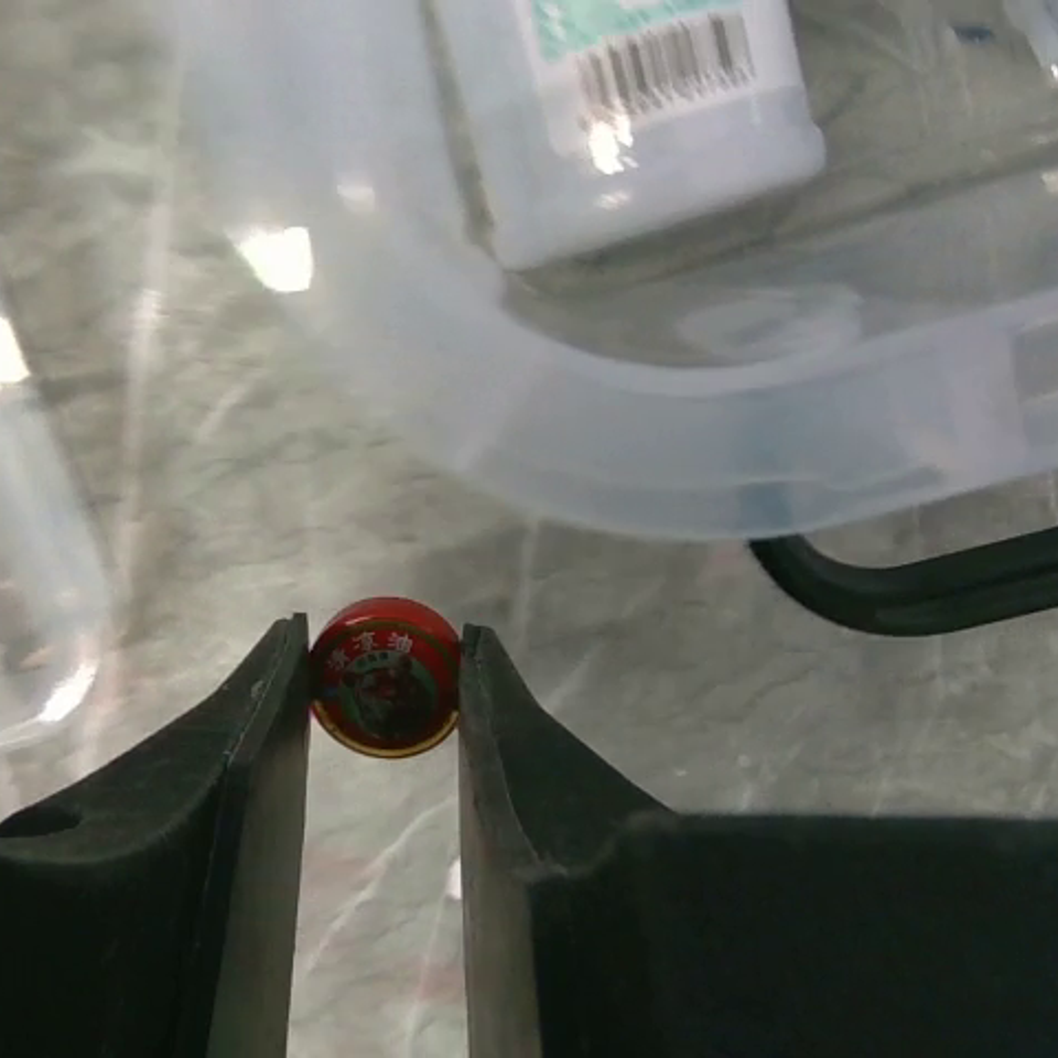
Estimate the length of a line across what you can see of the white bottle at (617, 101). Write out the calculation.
Real size: about 4.1 cm
Opposite edges: (470, 137), (795, 58)
Size in the image = sqrt((795 - 470)^2 + (137 - 58)^2) = 334 px
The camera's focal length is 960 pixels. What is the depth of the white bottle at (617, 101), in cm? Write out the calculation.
Distance from the camera = focal length * real size / size in the image = 960 * 4.1 / 334 = 11.8 cm
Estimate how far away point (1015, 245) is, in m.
0.154
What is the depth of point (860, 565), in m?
0.169
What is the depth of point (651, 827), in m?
0.035
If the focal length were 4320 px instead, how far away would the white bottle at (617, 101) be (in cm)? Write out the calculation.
Distance from the camera = focal length * real size / size in the image = 4320 * 4.1 / 334 = 53.0 cm
